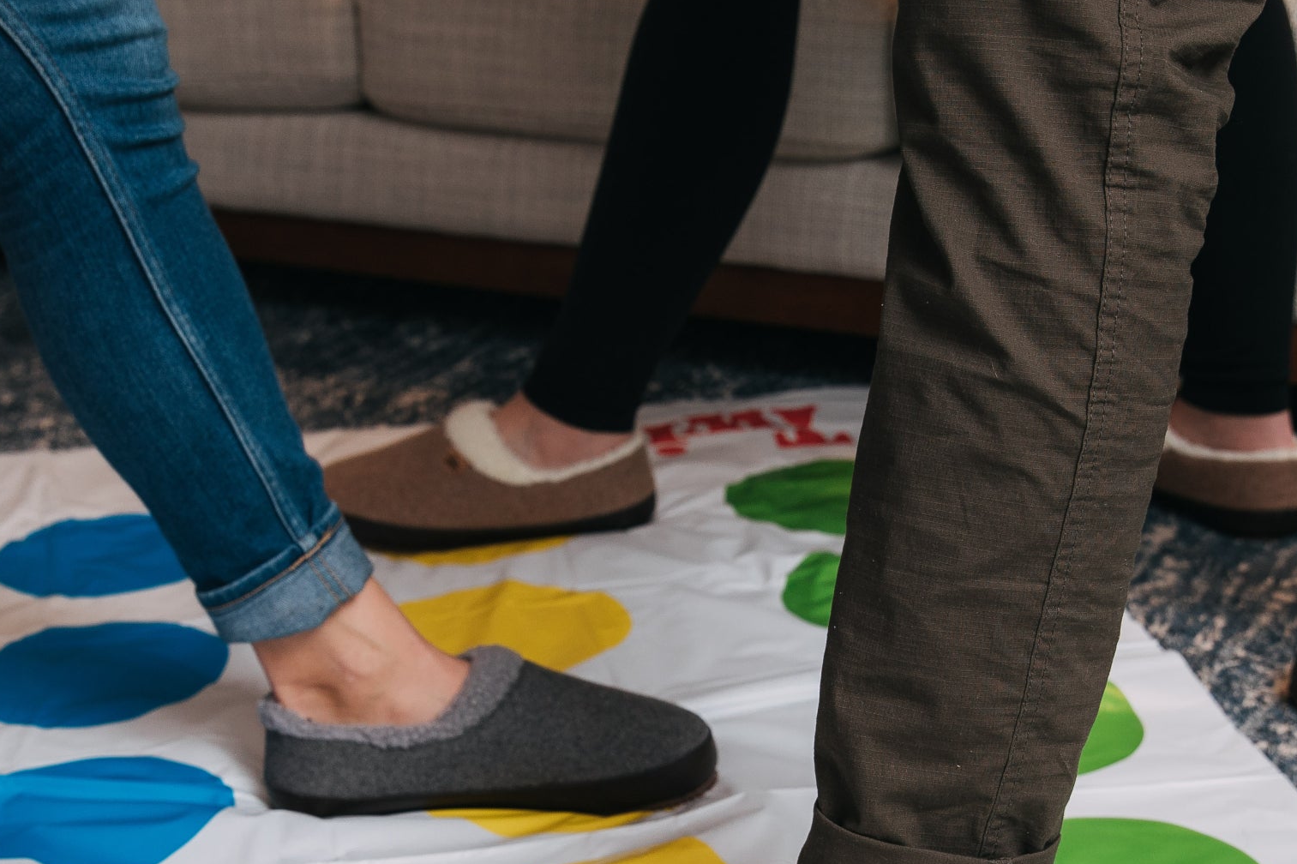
(1) How wide should I open the fingers to get around the brown suede slipper at pixel x=484, y=490? No need to be exact. Say it as you would aloud.
Solution: eleven centimetres
(2) Estimate the real-world distance between the sofa seat cushion at pixel x=579, y=30 and the brown suede slipper at pixel x=484, y=490. No need to be exact. Say it as you would aloud.
Solution: fifty-six centimetres
(3) What is the length of the brown suede slipper at pixel x=484, y=490 at its widest or tallest, whichever is longer? No need to be exact. Say it as you would aloud.
Solution: twenty-five centimetres
(4) In this picture, how far from the camera is the sofa seat cushion at pixel x=579, y=30? No need to be exact. Say it as you would aloud.
Solution: two hundred fourteen centimetres
